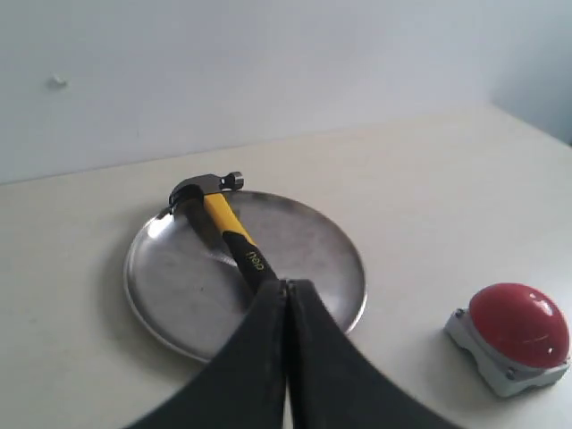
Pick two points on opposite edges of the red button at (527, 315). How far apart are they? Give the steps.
Physical size ≈ 7.0 cm
Edge pixels: (501, 353), (543, 294)
Size in pixels = √((543 - 501)² + (353 - 294)²) = 72 px
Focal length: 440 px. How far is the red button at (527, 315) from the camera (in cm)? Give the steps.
Distance = focal length · physical size / size in pixels = 440 · 7.0 / 72 = 42.8 cm
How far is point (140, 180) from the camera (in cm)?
59.6
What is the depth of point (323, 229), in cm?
54.7
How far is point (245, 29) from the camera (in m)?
0.59
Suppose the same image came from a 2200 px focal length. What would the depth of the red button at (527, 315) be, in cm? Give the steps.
Distance = focal length · physical size / size in pixels = 2200 · 7.0 / 72 = 213.9 cm
